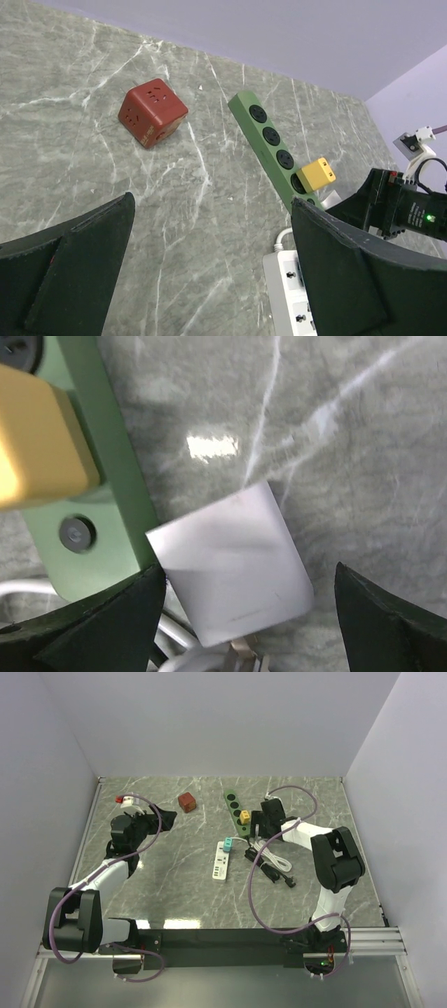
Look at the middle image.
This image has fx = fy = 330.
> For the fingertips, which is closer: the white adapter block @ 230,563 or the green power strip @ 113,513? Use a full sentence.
Comparing distances from the fingertips to the white adapter block @ 230,563 and to the green power strip @ 113,513, the shorter one belongs to the white adapter block.
